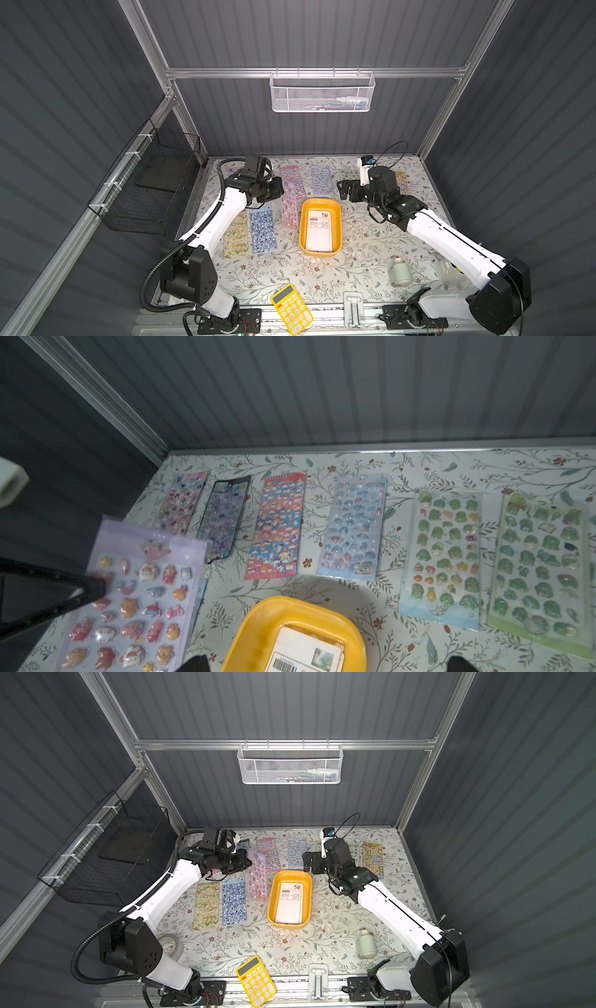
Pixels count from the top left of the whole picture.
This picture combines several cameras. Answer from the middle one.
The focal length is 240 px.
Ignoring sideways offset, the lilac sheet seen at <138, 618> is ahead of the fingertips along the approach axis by 10.8 centimetres.
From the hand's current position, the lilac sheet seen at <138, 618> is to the left.
